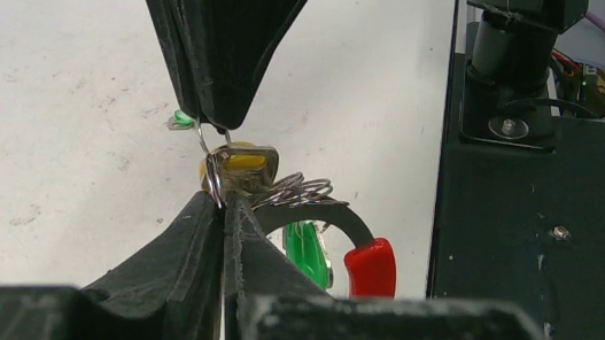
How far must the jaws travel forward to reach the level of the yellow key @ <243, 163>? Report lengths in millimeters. 8 millimeters
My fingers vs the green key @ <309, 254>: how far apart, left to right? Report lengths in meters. 0.029 meters to the right
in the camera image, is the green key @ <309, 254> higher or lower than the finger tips lower
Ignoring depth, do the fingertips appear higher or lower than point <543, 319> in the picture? higher
